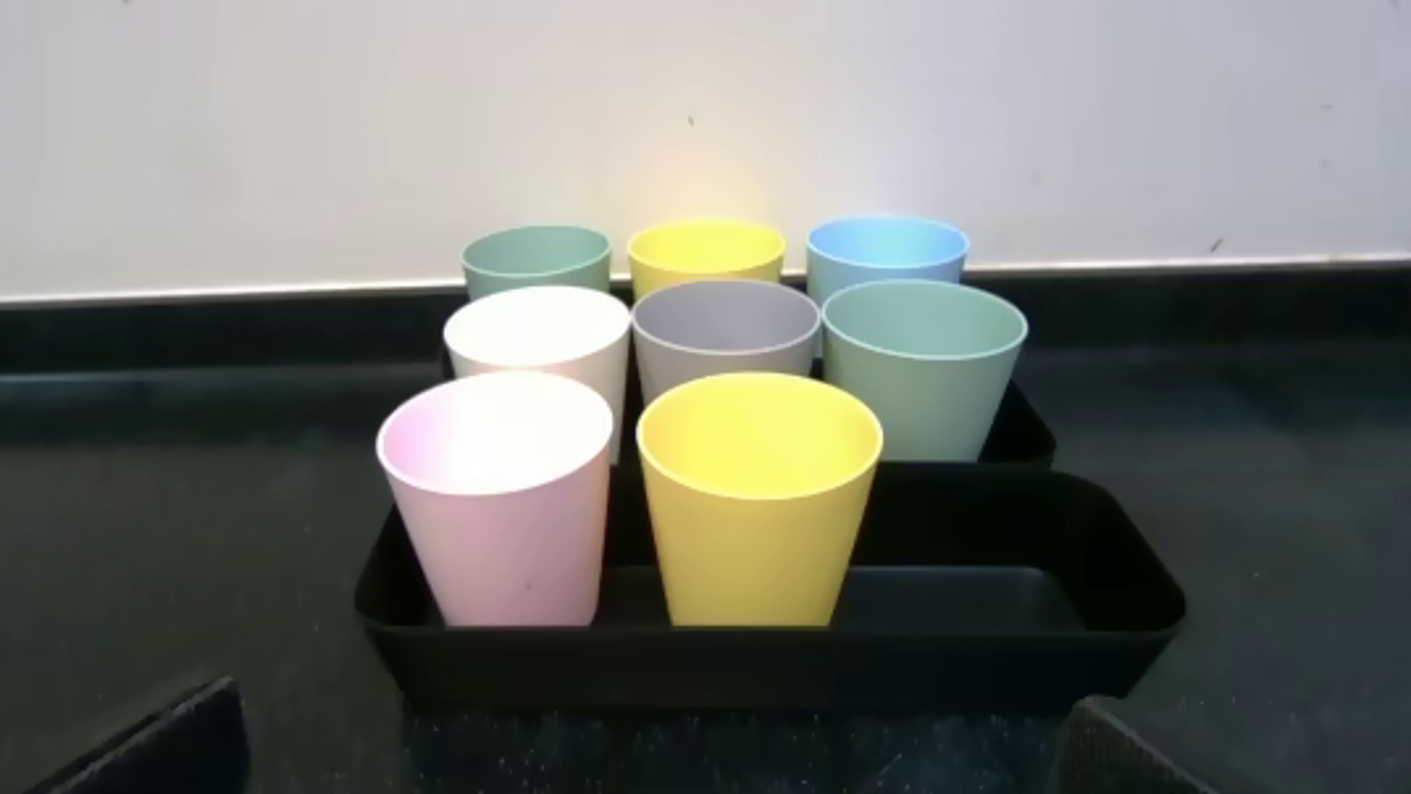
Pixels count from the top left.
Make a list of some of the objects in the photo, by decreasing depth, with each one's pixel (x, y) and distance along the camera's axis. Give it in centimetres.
1. green cup: [524, 256]; 42.6 cm
2. yellow cup: [663, 256]; 41.7 cm
3. blue cup: [844, 253]; 41.6 cm
4. gray cup: [692, 329]; 36.2 cm
5. white cup: [582, 335]; 35.4 cm
6. black plastic tray: [1018, 435]; 34.9 cm
7. black plastic tray: [968, 590]; 32.0 cm
8. yellow cup: [758, 485]; 29.4 cm
9. pink cup: [500, 482]; 29.3 cm
10. green cup: [934, 361]; 29.1 cm

